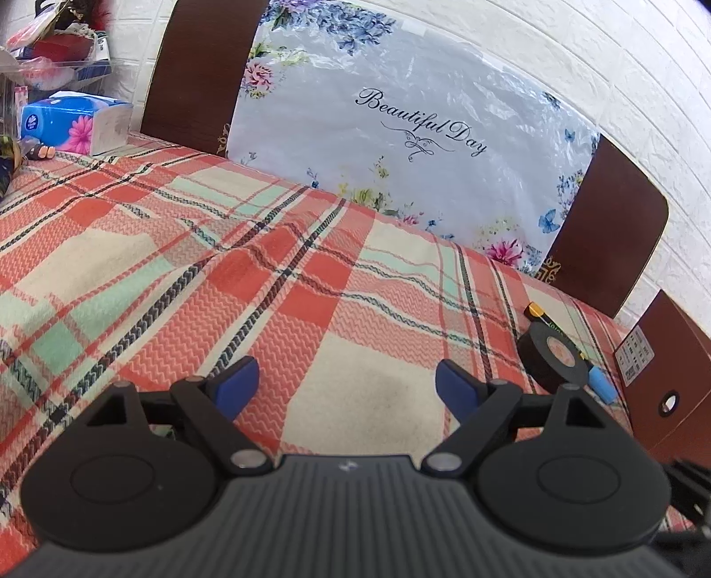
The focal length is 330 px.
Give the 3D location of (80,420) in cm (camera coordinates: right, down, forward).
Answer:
(-6.7, 3.4, 6.0)

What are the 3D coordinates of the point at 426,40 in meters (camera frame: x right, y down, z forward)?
(0.096, -0.291, 0.302)

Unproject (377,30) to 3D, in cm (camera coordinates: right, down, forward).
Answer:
(3.8, -30.3, 30.4)

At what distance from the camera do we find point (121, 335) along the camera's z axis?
0.127 meters

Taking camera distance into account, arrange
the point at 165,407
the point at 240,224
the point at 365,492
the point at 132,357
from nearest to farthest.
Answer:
the point at 365,492 < the point at 165,407 < the point at 132,357 < the point at 240,224

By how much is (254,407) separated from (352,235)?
19.1cm

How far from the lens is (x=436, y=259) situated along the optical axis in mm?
303

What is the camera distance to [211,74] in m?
0.343

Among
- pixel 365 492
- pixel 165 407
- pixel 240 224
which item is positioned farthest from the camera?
pixel 240 224

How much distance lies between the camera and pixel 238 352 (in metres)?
0.148

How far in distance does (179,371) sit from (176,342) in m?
0.017

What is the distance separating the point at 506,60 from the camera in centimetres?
30.7

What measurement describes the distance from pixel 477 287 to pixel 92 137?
0.420m

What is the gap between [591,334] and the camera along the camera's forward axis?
313 mm

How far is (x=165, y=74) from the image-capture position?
1.127ft

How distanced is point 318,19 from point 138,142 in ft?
0.892

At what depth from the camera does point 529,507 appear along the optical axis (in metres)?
0.043

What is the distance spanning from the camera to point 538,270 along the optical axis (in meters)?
0.408

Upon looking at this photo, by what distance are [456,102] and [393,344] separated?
0.306m

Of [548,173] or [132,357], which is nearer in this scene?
[132,357]

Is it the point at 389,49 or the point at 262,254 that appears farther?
the point at 389,49

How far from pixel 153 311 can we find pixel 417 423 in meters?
0.140

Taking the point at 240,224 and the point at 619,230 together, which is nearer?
the point at 240,224
